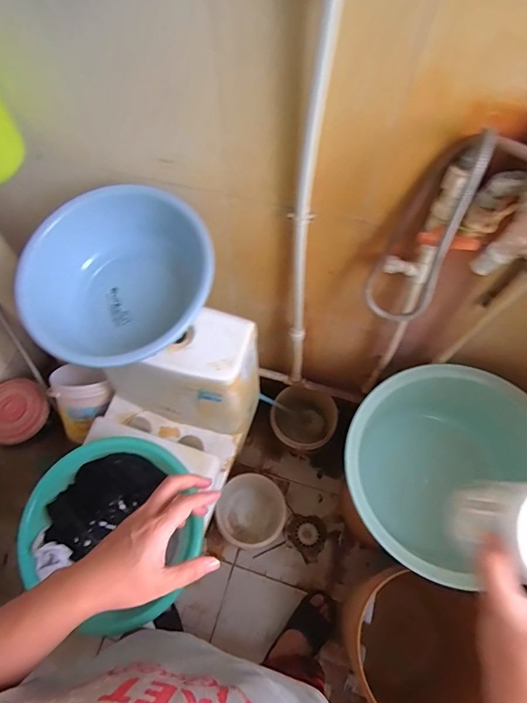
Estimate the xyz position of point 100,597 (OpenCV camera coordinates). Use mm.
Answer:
(-151, 226, 355)

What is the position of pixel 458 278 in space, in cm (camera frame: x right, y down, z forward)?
(34.8, -13.0, 77.9)

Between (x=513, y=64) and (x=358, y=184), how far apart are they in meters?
0.221

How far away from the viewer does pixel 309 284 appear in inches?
37.68

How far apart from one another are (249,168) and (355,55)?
25.4 centimetres

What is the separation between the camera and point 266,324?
105.0 centimetres

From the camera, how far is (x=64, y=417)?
43.71 inches

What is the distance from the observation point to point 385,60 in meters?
0.513

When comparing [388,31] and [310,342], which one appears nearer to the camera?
[388,31]

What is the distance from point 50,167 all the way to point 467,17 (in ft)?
2.361

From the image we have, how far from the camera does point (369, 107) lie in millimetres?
562

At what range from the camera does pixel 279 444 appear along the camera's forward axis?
1.402m

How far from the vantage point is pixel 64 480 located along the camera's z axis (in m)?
0.825

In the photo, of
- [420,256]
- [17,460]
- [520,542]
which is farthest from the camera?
[17,460]

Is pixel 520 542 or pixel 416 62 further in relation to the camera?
pixel 416 62

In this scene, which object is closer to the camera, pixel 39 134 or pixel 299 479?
pixel 39 134

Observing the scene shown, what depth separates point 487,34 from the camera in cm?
48.0

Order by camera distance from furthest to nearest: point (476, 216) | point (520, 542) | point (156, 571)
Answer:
point (476, 216)
point (156, 571)
point (520, 542)

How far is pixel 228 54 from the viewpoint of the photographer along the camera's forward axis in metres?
0.560

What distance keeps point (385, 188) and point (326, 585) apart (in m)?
1.098

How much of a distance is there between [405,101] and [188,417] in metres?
0.752

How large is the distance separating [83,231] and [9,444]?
2.765 feet

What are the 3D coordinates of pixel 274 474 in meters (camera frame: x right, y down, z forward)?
(0.032, 0.417, 1.365)
